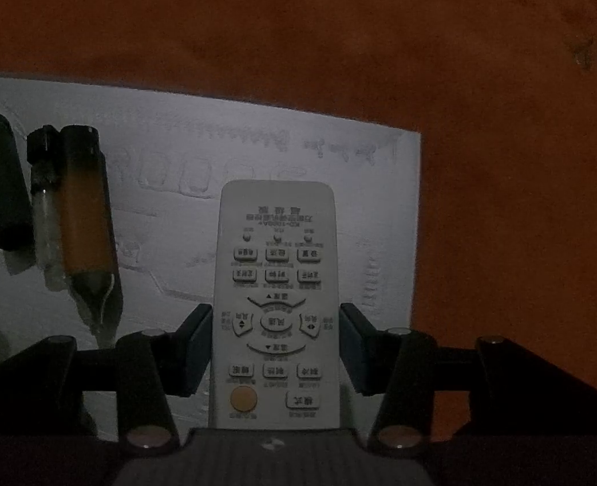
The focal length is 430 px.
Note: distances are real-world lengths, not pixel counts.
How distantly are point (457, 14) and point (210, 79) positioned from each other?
250 mm

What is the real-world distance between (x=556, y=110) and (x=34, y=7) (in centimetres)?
54.0

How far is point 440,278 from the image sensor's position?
0.28 meters

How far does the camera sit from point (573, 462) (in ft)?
0.16

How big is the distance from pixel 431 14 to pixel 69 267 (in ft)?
1.23

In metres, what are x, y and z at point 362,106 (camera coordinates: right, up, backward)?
(0.050, 0.105, -0.320)

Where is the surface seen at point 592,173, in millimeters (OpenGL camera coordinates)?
(264, 59, -316)

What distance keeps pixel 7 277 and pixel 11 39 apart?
0.903 ft

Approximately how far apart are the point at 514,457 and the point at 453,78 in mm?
344

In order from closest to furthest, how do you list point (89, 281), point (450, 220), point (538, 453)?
1. point (538, 453)
2. point (89, 281)
3. point (450, 220)

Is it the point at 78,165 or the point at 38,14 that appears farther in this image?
the point at 38,14

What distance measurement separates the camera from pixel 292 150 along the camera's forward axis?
256mm

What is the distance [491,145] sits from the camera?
31.7 centimetres

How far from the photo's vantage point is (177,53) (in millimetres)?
329

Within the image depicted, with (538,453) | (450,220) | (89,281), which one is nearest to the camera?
(538,453)

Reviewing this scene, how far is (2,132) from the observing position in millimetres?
230

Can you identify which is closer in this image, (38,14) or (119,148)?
(119,148)

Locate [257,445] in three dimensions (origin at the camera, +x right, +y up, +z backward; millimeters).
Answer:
(-6, -31, -61)

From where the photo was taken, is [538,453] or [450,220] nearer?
[538,453]

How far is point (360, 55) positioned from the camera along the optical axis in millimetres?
335

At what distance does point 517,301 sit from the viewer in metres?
0.28

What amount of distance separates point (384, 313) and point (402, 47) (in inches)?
9.48

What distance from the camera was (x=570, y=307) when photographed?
0.922 ft
